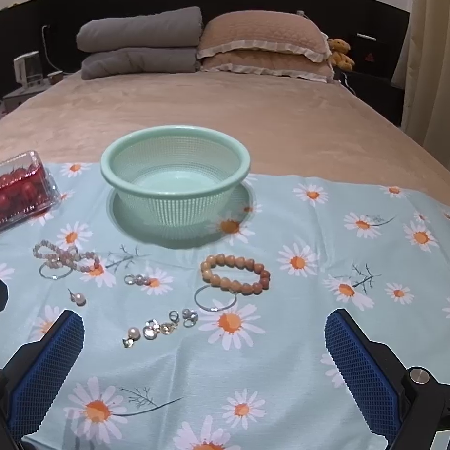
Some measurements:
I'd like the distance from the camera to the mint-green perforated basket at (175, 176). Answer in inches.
approximately 19.9 inches
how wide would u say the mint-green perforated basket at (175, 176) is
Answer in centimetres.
approximately 17.9 centimetres
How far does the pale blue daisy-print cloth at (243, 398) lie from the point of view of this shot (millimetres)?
approximately 232 millimetres
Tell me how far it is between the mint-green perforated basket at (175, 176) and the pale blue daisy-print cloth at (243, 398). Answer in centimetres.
approximately 37.2 centimetres
